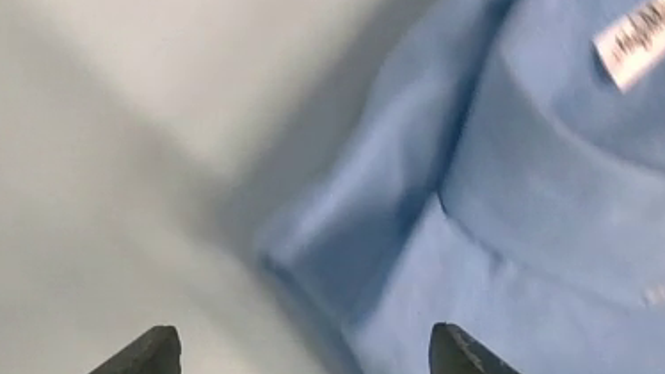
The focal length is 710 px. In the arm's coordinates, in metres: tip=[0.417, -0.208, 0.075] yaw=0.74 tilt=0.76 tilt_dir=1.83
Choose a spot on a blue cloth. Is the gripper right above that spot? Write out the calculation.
Blue cloth: pixel (646, 241)
Going straight down, the gripper lands at: (208, 268)
Error right in the picture ~ 0.138 m
Error up in the picture ~ 0.001 m
Picture right, in the arm's axes = (cos(yaw), sin(yaw)) = (cos(0.74), sin(0.74)) = (0.738, 0.674)
Picture up, in the arm's axes = (-sin(yaw), cos(yaw)) = (-0.674, 0.738)
Move = error right * picture right + error up * picture up = 0.138 * (0.738, 0.674) + 0.001 * (-0.674, 0.738) = (0.101, 0.094) m
Goal = tip + move = (0.417, -0.208) + (0.101, 0.094) = (0.518, -0.114) m
Length of the move = sqrt(0.101**2 + 0.094**2) = 0.138 m
Lined up (within 0.02 m)? 0.138 >= 0.02, so no
